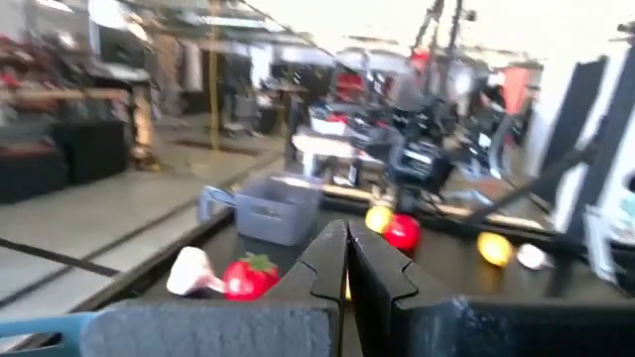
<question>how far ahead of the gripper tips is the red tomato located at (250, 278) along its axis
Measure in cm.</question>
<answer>21.8 cm from the fingertips.</answer>
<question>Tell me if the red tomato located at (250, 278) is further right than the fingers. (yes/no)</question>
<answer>No.</answer>
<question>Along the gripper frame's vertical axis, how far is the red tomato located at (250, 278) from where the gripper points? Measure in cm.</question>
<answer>It's 18.0 cm down in the gripper's frame.</answer>
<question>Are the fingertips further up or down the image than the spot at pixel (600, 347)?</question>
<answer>The fingertips are further up in the image.</answer>
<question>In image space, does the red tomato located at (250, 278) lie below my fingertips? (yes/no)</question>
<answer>Yes.</answer>
